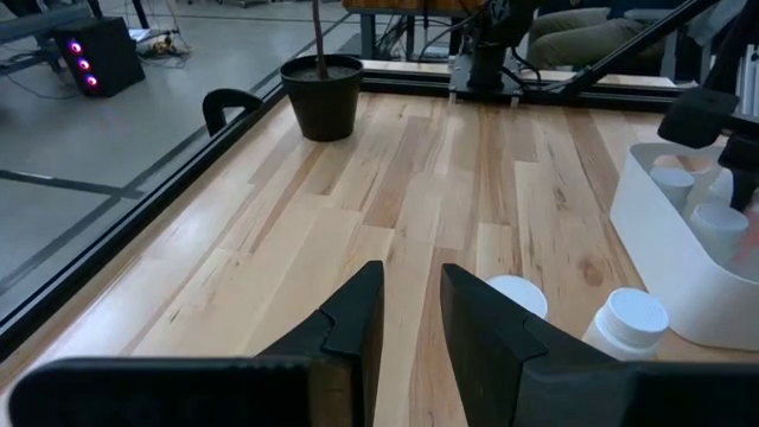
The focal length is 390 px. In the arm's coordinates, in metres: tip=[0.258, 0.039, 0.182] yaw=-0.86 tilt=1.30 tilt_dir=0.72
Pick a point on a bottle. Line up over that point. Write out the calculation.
Bottle: pixel (629, 326)
Where the gripper would land: below the picture
Error right in the picture ≈ 0.141 m
Error up in the picture ≈ 0.076 m
Picture right, in the arm's axes = (cos(yaw), sin(yaw)) = (cos(-0.86), sin(-0.86)) = (0.652, -0.758)
Picture up, in the arm's axes = (-sin(yaw), cos(yaw)) = (0.758, 0.652)
Move = error right × picture right + error up × picture up = 0.141 × (0.652, -0.758) + 0.076 × (0.758, 0.652) = (0.150, -0.057) m
New position = tip + move = (0.258, 0.039) + (0.150, -0.057) = (0.408, -0.018) m
Distance to move = √(0.150² + (-0.057)²) = 0.160 m
Lined up before moving (within 0.02 m)? 0.160 ≥ 0.02, so no
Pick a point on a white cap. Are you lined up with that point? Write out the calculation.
White cap: pixel (515, 286)
Where the gripper would land: below the picture
Error right in the picture ≈ 0.080 m
Error up in the picture ≈ 0.112 m
Picture right, in the arm's axes = (cos(yaw), sin(yaw)) = (cos(-0.86), sin(-0.86)) = (0.652, -0.758)
Picture up, in the arm's axes = (-sin(yaw), cos(yaw)) = (0.758, 0.652)
Move = error right × picture right + error up × picture up = 0.080 × (0.652, -0.758) + 0.112 × (0.758, 0.652) = (0.137, 0.012) m
New position = tip + move = (0.258, 0.039) + (0.137, 0.012) = (0.395, 0.051) m
Distance to move = √(0.137² + 0.012²) = 0.138 m
Lined up (within 0.02 m)? 0.138 ≥ 0.02, so no
